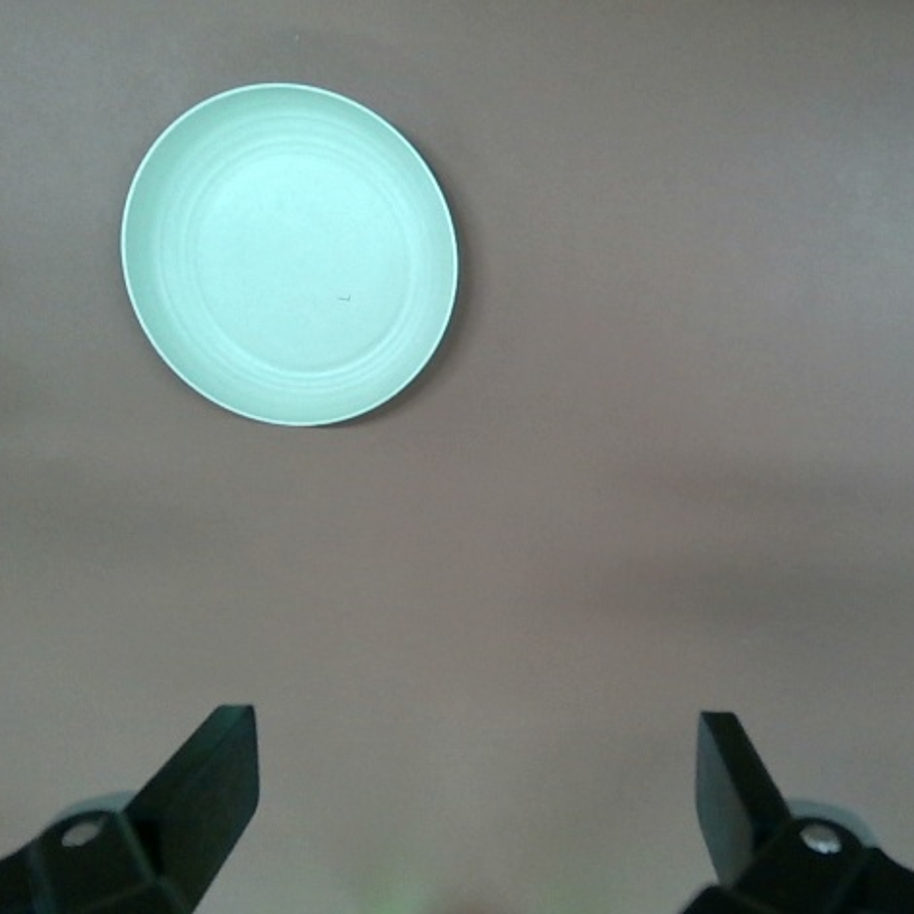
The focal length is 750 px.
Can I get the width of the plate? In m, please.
0.226 m.
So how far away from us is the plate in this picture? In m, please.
0.527 m.
